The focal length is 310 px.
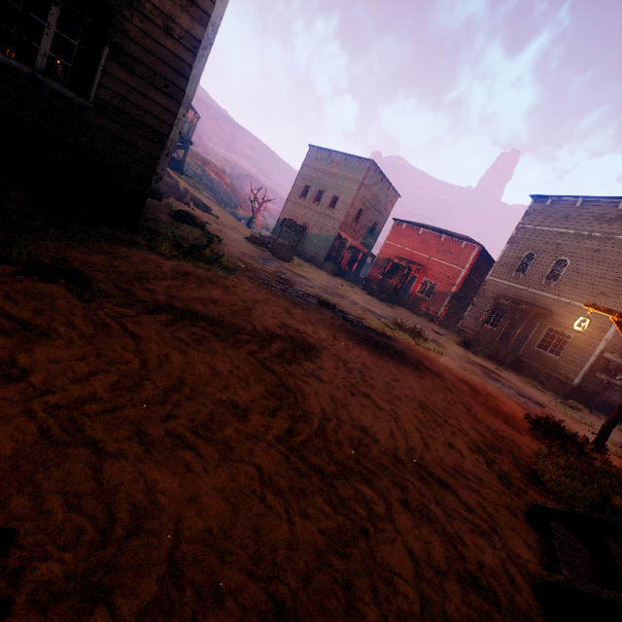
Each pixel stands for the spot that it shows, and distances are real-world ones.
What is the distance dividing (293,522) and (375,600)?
525 millimetres

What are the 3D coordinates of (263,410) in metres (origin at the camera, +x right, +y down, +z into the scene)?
(-0.39, 0.83, 2.60)

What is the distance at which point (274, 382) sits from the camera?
322cm

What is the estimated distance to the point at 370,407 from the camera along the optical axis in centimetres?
376

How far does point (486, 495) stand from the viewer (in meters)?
3.02

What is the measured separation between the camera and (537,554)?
250 centimetres

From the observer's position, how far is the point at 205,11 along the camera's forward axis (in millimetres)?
5414

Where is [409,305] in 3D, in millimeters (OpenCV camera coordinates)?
(8391, -455, 26453)

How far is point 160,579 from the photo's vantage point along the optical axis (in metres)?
1.20

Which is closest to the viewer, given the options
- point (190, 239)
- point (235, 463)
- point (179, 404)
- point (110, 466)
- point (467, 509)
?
point (110, 466)

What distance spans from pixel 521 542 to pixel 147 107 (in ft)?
25.6

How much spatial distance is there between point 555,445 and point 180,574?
7.11 meters

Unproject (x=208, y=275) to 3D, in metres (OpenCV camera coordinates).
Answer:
(-2.03, -0.70, 6.17)

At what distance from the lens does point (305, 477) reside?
2.12 meters

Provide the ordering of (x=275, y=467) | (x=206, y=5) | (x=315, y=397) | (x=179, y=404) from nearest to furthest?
(x=275, y=467) < (x=179, y=404) < (x=315, y=397) < (x=206, y=5)

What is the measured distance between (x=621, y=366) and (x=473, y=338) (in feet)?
21.4

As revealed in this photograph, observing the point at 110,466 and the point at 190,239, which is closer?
the point at 110,466

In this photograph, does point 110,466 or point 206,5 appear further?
point 206,5

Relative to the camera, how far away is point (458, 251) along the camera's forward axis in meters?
24.5

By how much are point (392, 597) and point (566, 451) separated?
601 cm

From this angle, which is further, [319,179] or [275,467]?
[319,179]

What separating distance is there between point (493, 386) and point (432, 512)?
9196mm

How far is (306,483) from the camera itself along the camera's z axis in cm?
207
